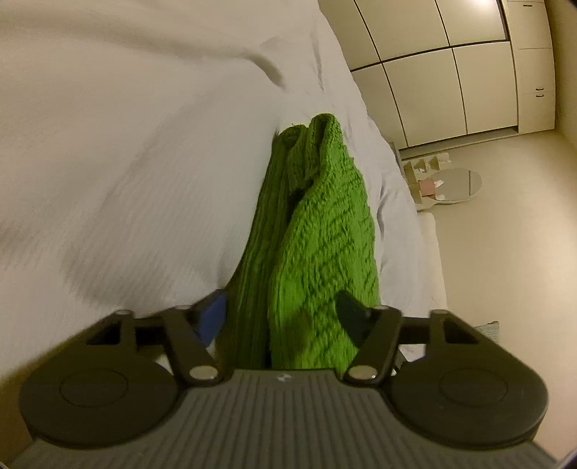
d(the sheet @ (x=125, y=161), the surface at (x=478, y=58)) = 2478 millimeters
point-to-point distance the surface at (x=362, y=75)–the surface at (x=166, y=290) = 2195 millimeters
sensor-to-sheet @ (x=125, y=161) distance = 91 millimeters
the surface at (x=362, y=75) vs the surface at (x=333, y=184) closest = the surface at (x=333, y=184)
the surface at (x=421, y=219)–the surface at (x=502, y=335) distance = 972 millimeters
spatial distance the surface at (x=93, y=78) to the surface at (x=333, y=184) = 168 millimeters
